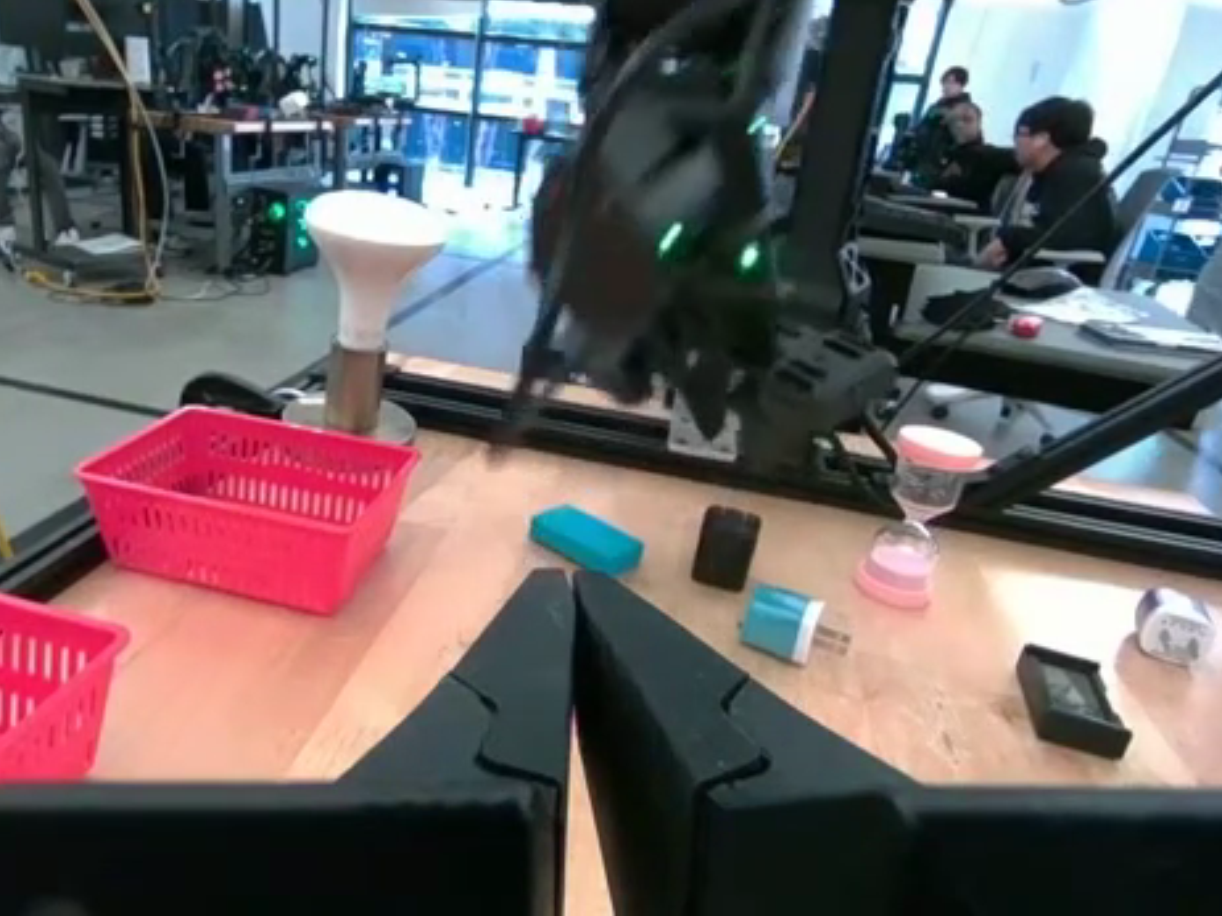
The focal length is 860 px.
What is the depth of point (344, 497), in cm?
50.2
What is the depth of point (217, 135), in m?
3.846
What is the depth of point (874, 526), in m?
0.592
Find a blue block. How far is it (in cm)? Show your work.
Pixel: (571, 531)
Edge pixels: (537, 516), (634, 564)
Size in pixels = sqrt((634 - 537)^2 + (564 - 516)^2) = 108 px
True size ≈ 6.5 cm
Distance = focal length * true size / size in pixels = 860 * 6.5 / 108 = 51.8 cm
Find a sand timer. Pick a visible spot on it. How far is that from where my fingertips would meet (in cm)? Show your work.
Where the fingertips would meet: pixel (566, 599), depth ≈ 11.0 cm
Sand timer: pixel (940, 455), depth ≈ 46.3 cm
Forward = object depth - fingertip depth = 46.3 - 11.0 = 35.3 cm
Right of the fingertips ≈ 23.7 cm
Down from the fingertips ≈ -1.6 cm
Straight-line distance = sqrt(forward^2 + right^2 + down^2) = sqrt(35.3^2 + 23.7^2 + (-1.6)^2) = 42.5 cm
